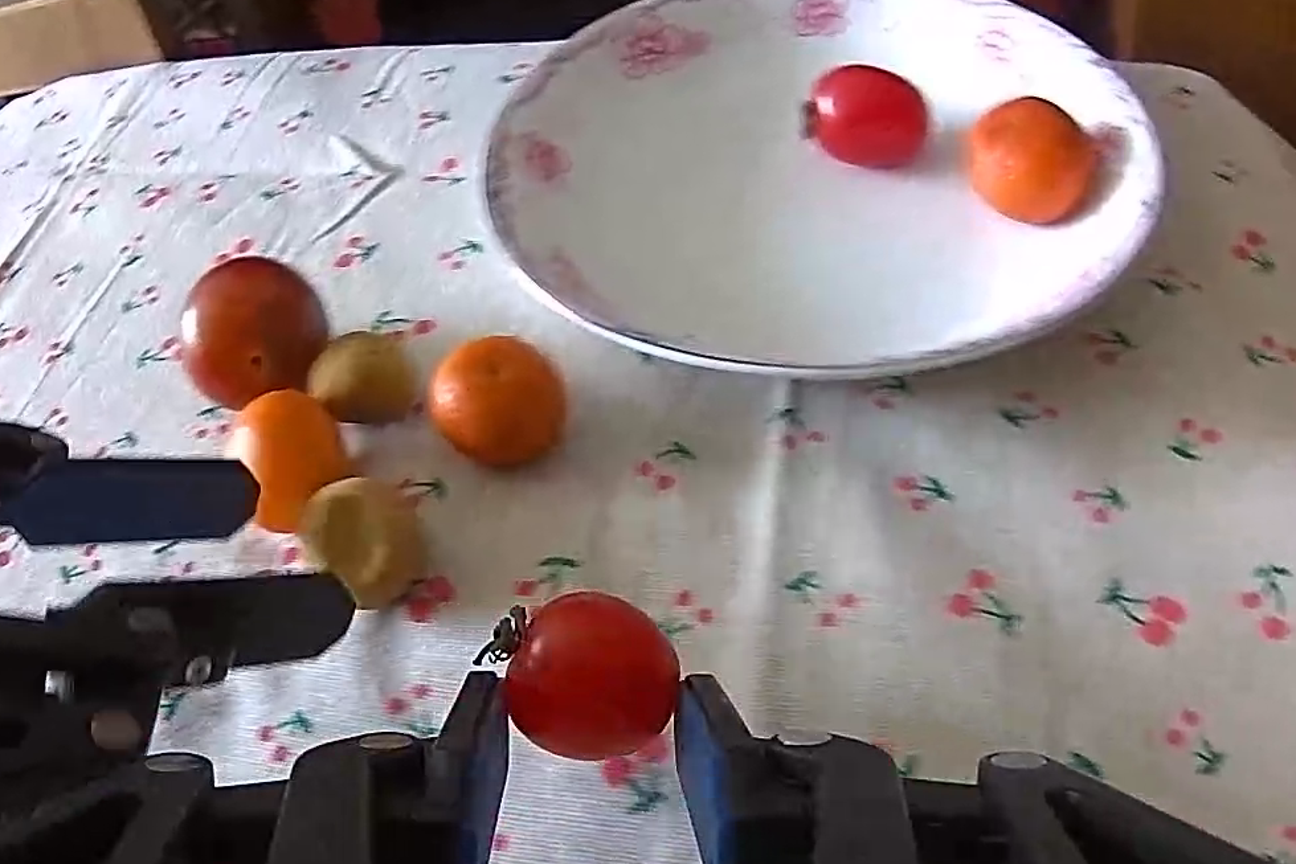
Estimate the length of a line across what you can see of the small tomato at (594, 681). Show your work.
Physical size ~ 2.5 cm
Edges: (562, 755), (629, 602)
Size in the image = sqrt((629 - 562)**2 + (755 - 602)**2) = 167 px
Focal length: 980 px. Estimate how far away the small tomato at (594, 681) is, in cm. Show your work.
Distance from the camera = focal length * physical size / size in the image = 980 * 2.5 / 167 = 14.7 cm
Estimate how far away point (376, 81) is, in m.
0.354
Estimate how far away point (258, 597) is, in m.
0.163
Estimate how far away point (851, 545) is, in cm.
20.3
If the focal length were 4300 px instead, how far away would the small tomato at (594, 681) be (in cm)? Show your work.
Distance from the camera = focal length * physical size / size in the image = 4300 * 2.5 / 167 = 64.4 cm
